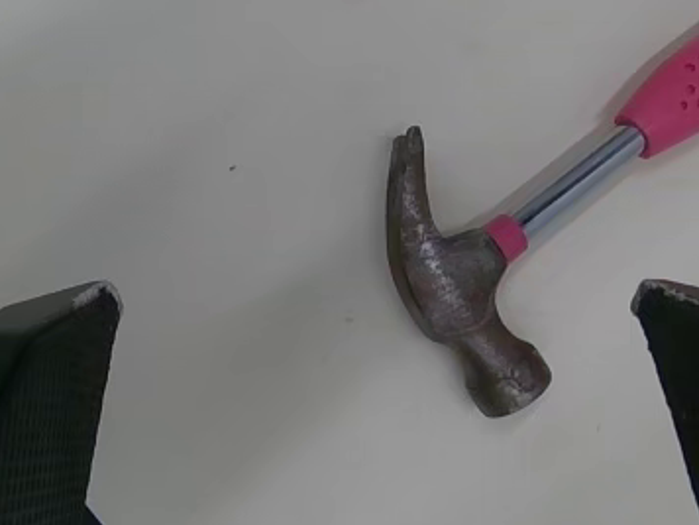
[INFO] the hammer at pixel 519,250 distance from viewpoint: 196 millimeters
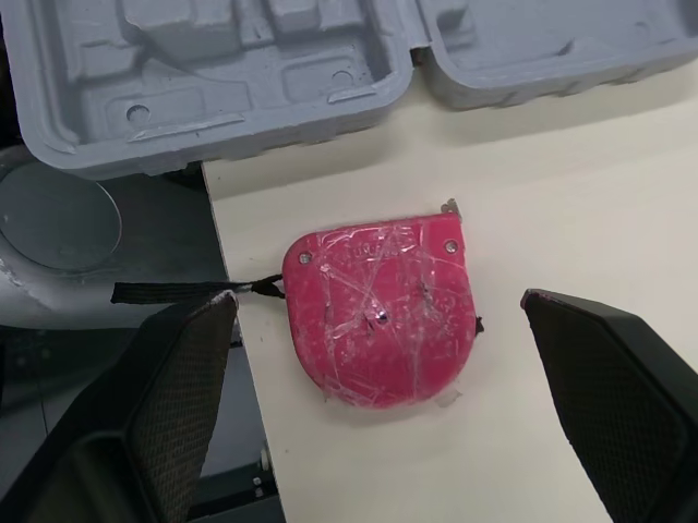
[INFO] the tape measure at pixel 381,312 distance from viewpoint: 127 millimeters
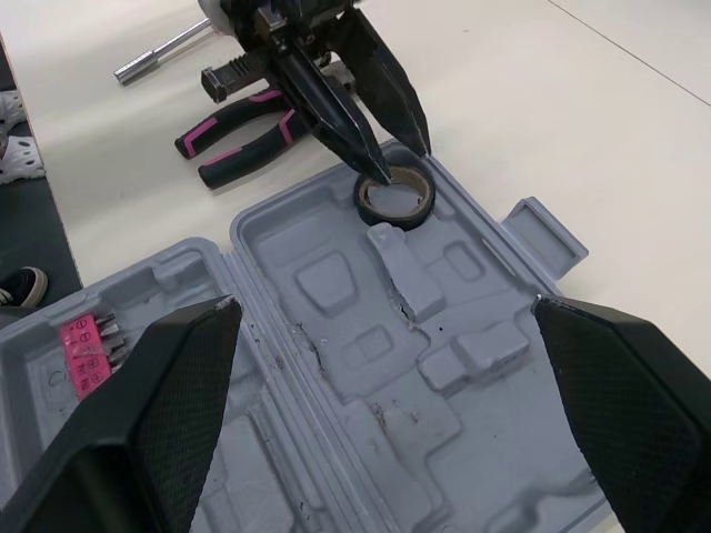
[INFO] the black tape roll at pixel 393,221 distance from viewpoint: 231 millimeters
